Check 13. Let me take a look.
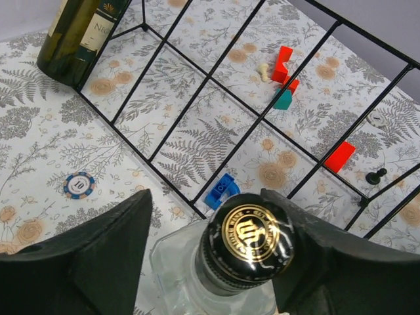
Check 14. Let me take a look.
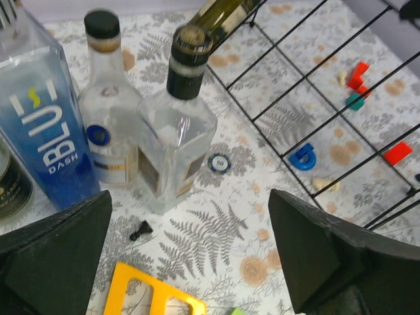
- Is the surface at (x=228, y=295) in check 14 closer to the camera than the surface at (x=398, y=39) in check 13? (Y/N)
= Y
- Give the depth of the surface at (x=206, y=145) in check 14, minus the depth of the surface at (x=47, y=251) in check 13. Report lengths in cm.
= 22.8
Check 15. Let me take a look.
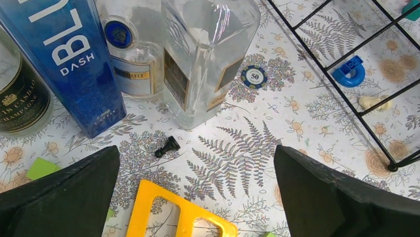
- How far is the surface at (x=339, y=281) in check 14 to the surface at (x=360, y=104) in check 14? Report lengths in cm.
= 62.3
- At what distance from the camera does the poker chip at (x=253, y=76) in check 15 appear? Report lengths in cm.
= 42.8
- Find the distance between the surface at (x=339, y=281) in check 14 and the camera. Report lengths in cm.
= 8.2
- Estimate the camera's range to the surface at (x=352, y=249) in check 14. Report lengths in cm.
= 7.5
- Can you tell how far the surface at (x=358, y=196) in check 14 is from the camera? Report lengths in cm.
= 51.4
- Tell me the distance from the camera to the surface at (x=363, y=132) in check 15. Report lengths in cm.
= 42.2
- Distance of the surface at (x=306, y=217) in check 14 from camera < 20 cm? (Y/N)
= Y
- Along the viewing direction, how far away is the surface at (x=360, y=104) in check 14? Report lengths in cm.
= 61.7
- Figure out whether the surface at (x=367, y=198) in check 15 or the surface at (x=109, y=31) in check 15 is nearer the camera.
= surface at (x=367, y=198) in check 15
